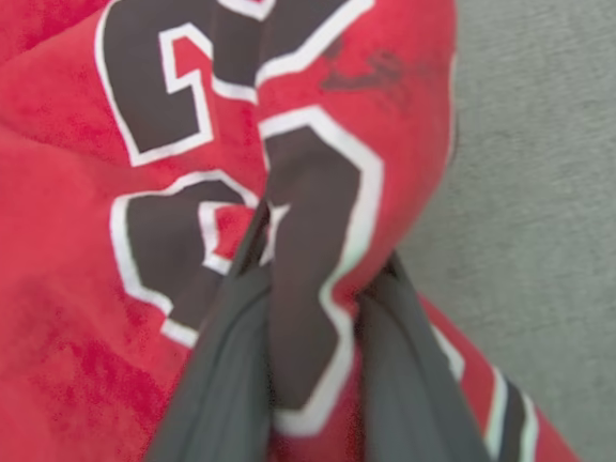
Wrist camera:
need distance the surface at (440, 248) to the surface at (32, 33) 15.2 cm
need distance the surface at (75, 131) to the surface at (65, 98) 1.1 cm
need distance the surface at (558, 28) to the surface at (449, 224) 7.8 cm
